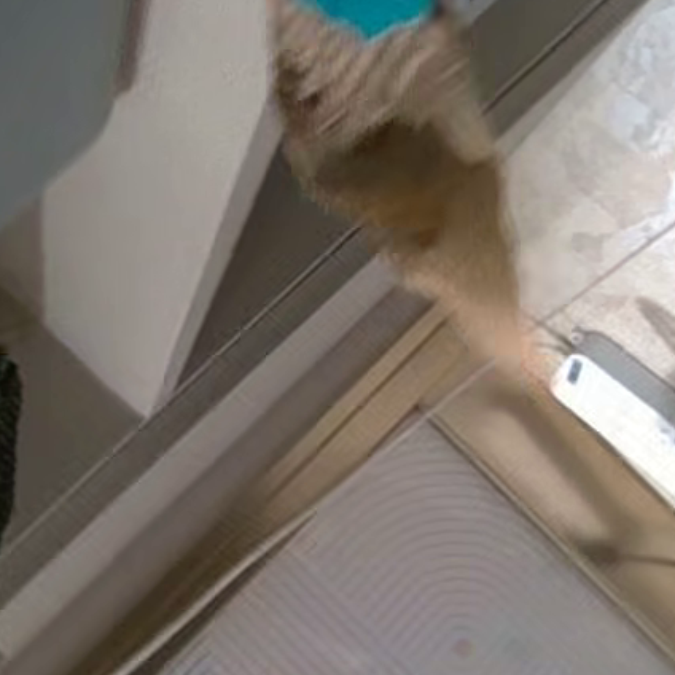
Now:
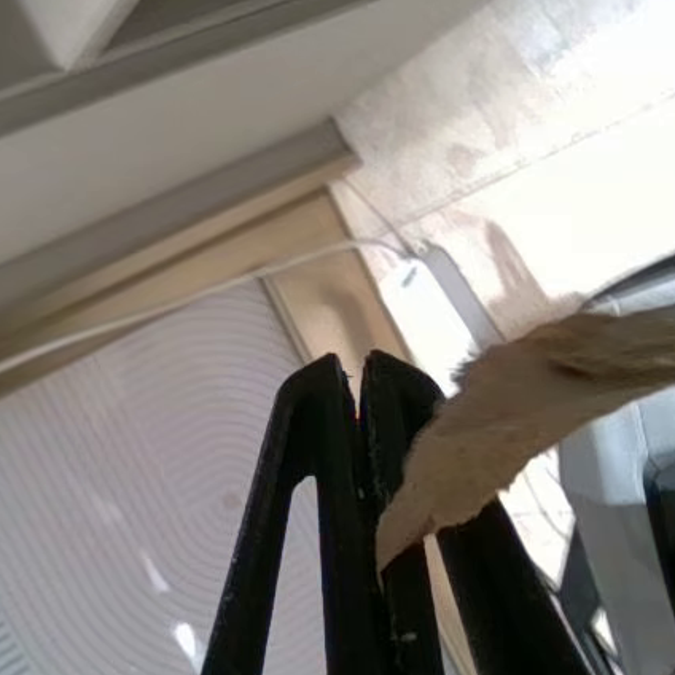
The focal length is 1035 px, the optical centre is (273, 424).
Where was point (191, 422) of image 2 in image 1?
[400, 579]
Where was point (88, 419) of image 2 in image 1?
[298, 611]
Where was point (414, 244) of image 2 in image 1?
[568, 335]
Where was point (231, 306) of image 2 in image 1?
[403, 448]
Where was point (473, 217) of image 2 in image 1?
[620, 297]
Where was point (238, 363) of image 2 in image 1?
[428, 503]
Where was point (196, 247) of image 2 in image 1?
[350, 410]
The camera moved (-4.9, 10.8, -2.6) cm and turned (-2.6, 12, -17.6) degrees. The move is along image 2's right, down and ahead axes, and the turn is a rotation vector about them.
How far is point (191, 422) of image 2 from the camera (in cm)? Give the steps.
In image 1: (400, 579)
Lens distortion: small
With the camera's turn undone = (400, 579) rotated by (2.6, -12, 17.6) degrees = (140, 530)
Disparity in y = 530 − 422 = 108 px
Pixels from centre = 530 − 424 = 106 px
Depth = (focal length × move down − pixels from centre × move ahead) ÷ disparity = (1035 × 10.8 − 106 × (-2.6)) ÷ 108 = (11178 − (-275.6)) ÷ 108 = 11453.6 ÷ 108 = 106.1 cm
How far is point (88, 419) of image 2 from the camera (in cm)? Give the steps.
In image 1: (298, 611)
Lens distortion: small
With the camera's turn undone = (298, 611) rotated by (2.6, -12, 17.6) degrees = (31, 532)
Disparity in y = 532 − 419 = 113 px
Pixels from centre = 532 − 424 = 108 px
Depth = (focal length × move down − pixels from centre × move ahead) ÷ disparity = (1035 × 10.8 − 108 × (-2.6)) ÷ 113 = (11178 − (-280.8)) ÷ 113 = 11458.8 ÷ 113 = 101.4 cm
